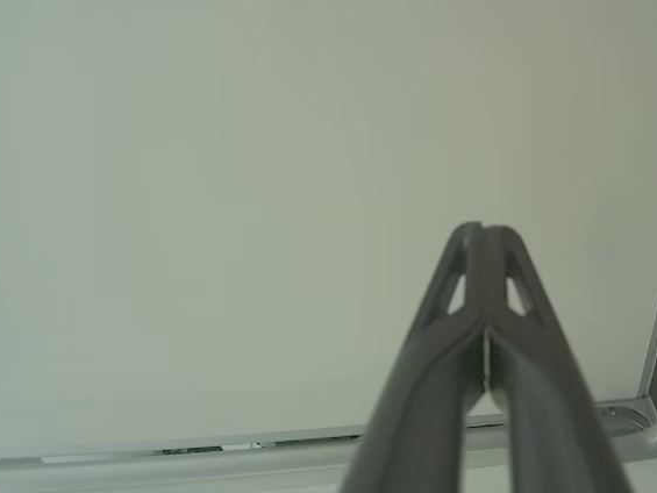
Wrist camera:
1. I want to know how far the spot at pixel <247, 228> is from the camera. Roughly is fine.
0.82 meters.
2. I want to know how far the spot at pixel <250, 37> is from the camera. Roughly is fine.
0.68 meters.
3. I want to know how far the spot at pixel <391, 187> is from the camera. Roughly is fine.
0.77 meters.
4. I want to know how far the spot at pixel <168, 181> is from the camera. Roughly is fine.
0.79 meters.
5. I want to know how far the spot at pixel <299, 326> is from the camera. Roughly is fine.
0.91 meters.
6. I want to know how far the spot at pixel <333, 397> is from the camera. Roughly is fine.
0.99 meters.
